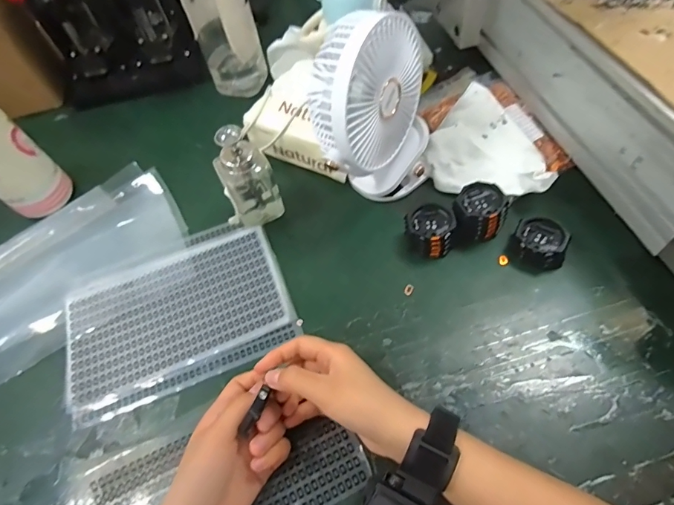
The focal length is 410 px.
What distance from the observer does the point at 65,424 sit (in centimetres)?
40.3

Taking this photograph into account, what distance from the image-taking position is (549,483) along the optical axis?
0.924 feet

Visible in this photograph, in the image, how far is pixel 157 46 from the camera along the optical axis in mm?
643

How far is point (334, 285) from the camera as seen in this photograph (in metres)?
0.458

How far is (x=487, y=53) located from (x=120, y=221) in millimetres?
558

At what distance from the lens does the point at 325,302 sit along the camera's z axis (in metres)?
0.447

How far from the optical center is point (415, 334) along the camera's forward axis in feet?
1.356

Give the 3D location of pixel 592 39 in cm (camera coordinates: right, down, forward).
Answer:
(25.6, -21.3, 39.8)

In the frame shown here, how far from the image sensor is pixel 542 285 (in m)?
0.426

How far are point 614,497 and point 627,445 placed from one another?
44 millimetres

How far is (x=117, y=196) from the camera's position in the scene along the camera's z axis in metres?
0.540

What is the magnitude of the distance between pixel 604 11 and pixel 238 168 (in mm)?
418

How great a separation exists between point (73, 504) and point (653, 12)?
2.351 ft

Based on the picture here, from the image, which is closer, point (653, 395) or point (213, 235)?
point (653, 395)

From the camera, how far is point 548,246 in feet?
1.402

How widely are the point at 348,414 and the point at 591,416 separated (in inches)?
8.69

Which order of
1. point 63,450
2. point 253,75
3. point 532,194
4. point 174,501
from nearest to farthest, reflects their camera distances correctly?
point 174,501 < point 63,450 < point 532,194 < point 253,75

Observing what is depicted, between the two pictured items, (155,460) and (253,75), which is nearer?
(155,460)

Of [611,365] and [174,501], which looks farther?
[611,365]

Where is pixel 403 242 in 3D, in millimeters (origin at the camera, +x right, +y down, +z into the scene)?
(78, -12, 475)

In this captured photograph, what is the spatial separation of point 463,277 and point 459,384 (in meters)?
0.117

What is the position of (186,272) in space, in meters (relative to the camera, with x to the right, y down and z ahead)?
(-0.170, 0.022, 0.478)

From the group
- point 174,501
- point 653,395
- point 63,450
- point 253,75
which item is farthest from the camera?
point 253,75
